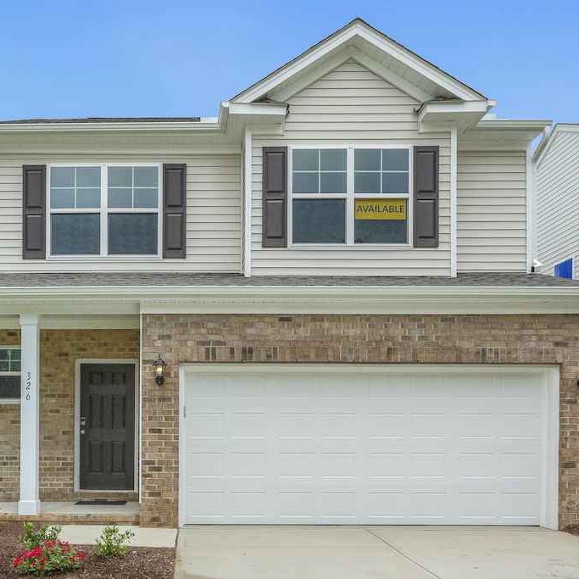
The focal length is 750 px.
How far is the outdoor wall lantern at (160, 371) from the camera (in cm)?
942.2
